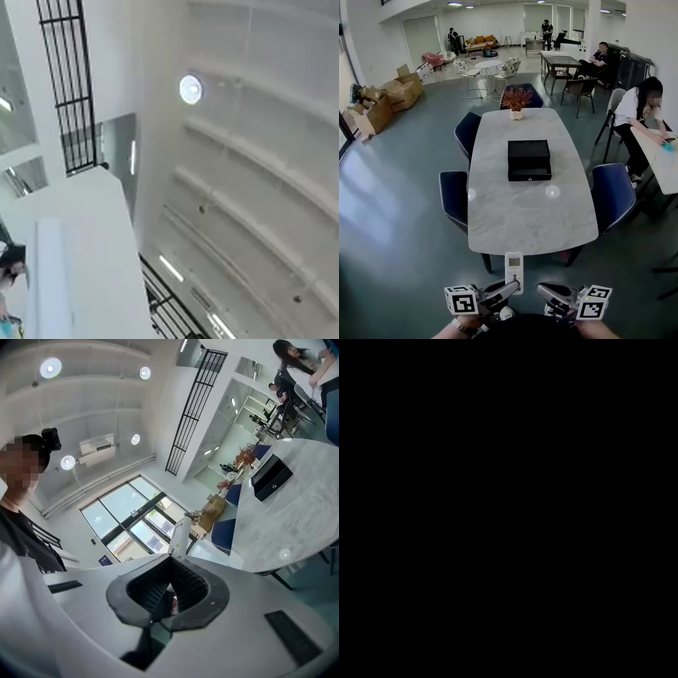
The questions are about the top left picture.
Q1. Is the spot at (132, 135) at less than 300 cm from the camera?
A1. Nope

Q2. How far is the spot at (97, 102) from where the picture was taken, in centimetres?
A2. Looks like 482.7 cm.

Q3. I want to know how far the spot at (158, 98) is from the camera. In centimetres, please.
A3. I'd say 567.4 cm.

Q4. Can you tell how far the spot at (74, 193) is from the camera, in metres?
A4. I'd say 4.227 m.

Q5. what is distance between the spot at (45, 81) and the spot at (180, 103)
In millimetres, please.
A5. Around 3086 mm.

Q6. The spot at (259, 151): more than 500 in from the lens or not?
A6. Nope

